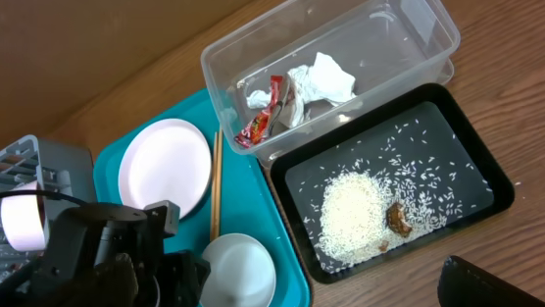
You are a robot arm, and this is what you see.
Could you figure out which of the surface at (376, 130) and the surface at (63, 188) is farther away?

The surface at (63, 188) is further away.

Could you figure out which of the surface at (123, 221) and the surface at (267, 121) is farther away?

The surface at (267, 121) is further away.

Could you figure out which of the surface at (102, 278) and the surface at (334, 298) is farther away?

The surface at (334, 298) is further away.

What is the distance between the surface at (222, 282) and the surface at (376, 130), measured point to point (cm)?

About 32.2cm.

